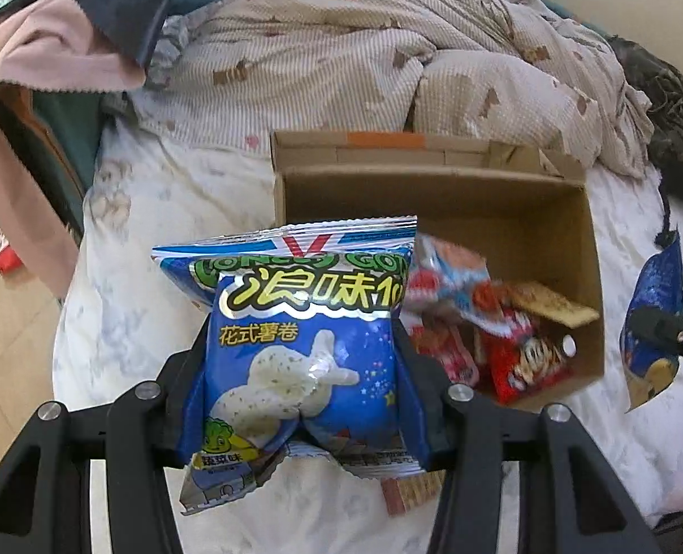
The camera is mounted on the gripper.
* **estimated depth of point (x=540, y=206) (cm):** 31.9
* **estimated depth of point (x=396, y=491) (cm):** 25.4
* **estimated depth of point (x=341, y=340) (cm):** 9.3
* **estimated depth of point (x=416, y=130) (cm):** 47.3
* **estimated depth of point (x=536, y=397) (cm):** 25.0
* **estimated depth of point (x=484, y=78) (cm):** 41.5
